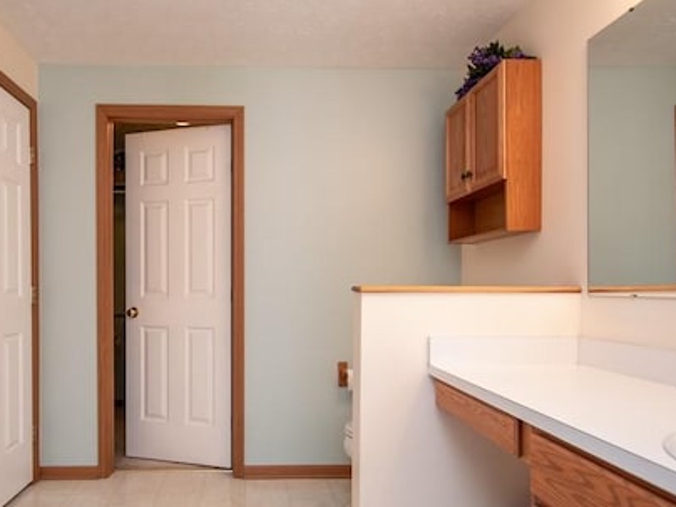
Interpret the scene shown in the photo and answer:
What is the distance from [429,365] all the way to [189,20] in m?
1.83

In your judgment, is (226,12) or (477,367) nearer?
(477,367)

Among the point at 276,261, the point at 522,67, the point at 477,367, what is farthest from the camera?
the point at 276,261

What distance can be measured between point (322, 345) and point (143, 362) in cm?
112

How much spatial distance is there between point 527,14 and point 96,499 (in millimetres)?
3031

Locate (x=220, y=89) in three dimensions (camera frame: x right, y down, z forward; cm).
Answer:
(-67, -92, 272)

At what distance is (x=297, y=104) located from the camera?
2.79m

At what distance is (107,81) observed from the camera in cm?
260

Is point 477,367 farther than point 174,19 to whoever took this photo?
No

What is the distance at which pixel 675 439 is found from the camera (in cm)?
94

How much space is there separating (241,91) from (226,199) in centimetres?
61

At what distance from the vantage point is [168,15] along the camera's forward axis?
217 cm

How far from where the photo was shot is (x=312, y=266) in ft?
9.13

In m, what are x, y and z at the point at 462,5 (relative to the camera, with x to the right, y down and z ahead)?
(0.52, -1.07, 2.30)

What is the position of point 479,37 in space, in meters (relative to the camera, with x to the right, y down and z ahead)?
(0.67, -1.06, 2.62)

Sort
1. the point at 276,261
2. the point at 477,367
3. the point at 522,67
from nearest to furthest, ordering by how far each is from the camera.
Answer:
the point at 477,367
the point at 522,67
the point at 276,261

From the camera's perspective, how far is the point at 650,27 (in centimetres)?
169

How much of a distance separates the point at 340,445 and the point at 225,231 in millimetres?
1390

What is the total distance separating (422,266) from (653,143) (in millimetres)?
1404

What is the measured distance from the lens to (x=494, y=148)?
2.22 m

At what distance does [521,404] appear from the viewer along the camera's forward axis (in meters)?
1.24

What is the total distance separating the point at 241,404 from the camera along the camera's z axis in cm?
265

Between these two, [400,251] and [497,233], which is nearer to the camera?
[497,233]
